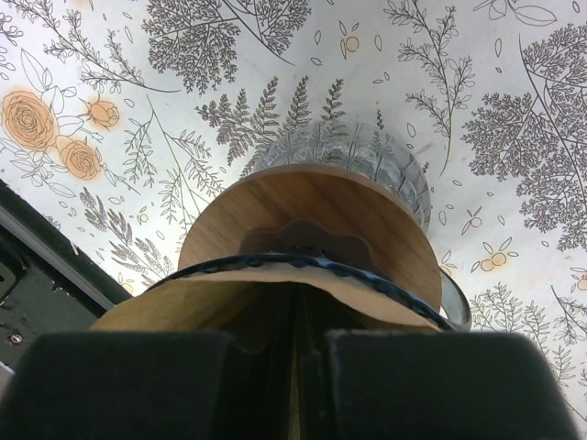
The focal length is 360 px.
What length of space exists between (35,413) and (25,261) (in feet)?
1.063

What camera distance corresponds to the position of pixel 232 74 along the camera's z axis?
0.691 ft

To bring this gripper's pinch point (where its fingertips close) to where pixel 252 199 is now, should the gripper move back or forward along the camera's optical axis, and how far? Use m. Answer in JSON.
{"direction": "back", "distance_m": 0.025}

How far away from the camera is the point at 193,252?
134 mm

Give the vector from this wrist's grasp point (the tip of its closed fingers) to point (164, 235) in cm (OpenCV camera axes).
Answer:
(-9.4, -1.1, 11.0)

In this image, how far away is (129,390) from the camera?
30 millimetres

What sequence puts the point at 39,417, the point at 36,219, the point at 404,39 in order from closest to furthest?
the point at 39,417 < the point at 404,39 < the point at 36,219

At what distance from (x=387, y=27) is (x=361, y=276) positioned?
0.157 meters

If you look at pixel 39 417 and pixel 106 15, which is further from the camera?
pixel 106 15

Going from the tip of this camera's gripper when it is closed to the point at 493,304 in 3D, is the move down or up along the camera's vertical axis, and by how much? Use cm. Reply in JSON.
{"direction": "down", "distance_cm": 3.7}

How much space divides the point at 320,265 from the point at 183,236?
18.5 centimetres

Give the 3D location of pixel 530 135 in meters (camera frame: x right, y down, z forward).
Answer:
(0.133, -0.050, 0.202)

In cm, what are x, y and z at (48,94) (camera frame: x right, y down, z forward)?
(-16.1, -8.4, 23.0)

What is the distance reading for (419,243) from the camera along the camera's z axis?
12.7 cm

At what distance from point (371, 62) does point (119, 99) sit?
0.156 metres

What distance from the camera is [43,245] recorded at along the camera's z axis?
0.286 metres

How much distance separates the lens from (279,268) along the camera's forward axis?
9.0 centimetres

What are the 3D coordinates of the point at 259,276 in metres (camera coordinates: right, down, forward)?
(-0.009, 0.013, 0.087)

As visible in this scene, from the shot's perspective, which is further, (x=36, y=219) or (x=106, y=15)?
(x=36, y=219)

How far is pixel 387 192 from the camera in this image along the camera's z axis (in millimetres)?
126

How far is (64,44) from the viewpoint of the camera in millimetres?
216

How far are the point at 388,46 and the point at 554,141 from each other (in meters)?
0.109

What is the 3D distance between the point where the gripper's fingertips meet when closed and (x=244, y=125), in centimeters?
11.2

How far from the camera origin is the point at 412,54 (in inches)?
7.65

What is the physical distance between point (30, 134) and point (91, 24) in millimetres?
89

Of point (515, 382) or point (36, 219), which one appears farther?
point (36, 219)

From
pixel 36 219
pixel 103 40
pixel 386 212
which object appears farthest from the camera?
pixel 36 219
